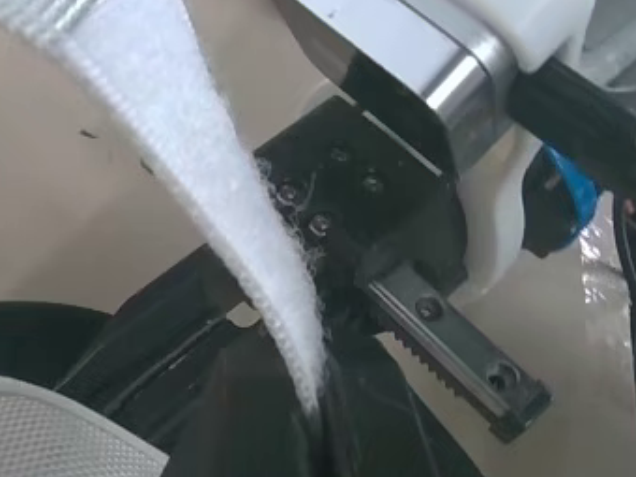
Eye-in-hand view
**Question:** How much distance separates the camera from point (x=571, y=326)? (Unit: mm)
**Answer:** around 343 millimeters

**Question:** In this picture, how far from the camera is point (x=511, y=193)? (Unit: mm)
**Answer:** around 169 millimeters

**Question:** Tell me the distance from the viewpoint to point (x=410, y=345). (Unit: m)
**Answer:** around 0.156 meters

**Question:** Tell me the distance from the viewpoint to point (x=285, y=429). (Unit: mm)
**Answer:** around 67 millimeters

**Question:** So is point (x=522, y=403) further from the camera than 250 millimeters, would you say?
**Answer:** no

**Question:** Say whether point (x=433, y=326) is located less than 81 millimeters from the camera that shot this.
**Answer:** no

